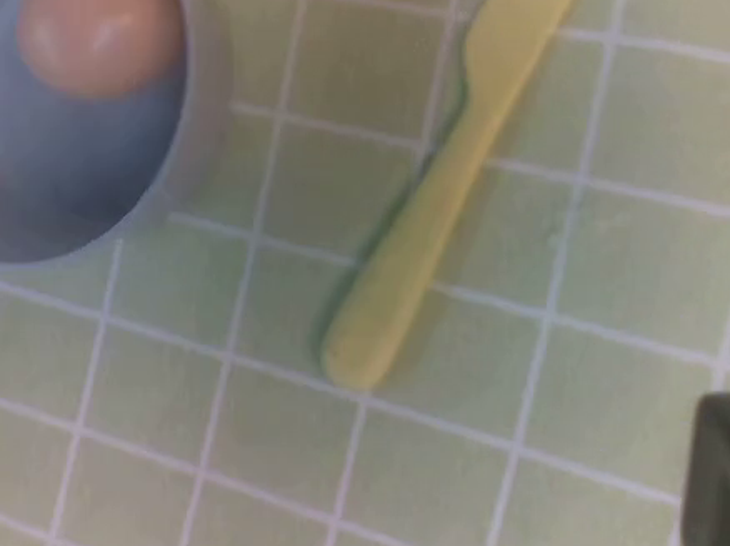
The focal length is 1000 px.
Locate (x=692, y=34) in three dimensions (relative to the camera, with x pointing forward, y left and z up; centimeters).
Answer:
(28.0, -9.1, 6.6)

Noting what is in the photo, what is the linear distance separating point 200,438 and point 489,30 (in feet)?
0.524

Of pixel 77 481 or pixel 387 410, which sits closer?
pixel 387 410

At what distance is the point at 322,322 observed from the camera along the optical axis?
0.318m

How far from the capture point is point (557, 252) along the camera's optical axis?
29.2 centimetres

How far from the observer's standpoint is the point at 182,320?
0.336 metres

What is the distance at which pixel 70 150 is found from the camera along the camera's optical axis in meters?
0.342

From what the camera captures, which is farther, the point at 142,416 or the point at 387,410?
the point at 142,416

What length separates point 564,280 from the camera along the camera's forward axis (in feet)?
0.957

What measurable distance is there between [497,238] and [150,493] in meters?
0.145

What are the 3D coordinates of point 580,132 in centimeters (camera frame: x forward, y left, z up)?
(29.0, -6.2, 4.1)

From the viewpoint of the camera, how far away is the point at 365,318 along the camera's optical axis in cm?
31.0

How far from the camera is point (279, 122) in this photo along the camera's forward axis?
324 millimetres

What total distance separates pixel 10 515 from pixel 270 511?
102 millimetres

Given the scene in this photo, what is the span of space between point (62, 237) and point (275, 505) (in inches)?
4.44

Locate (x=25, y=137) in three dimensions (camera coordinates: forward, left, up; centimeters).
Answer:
(34.6, 11.5, 4.6)

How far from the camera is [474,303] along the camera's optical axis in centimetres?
30.1

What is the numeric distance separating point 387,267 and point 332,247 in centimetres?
2.0

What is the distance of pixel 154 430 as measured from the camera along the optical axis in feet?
1.112

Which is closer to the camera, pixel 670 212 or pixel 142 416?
pixel 670 212

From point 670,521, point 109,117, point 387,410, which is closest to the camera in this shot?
point 670,521

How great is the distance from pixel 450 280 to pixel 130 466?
0.422 ft

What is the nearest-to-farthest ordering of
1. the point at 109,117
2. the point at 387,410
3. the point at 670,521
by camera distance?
the point at 670,521, the point at 387,410, the point at 109,117
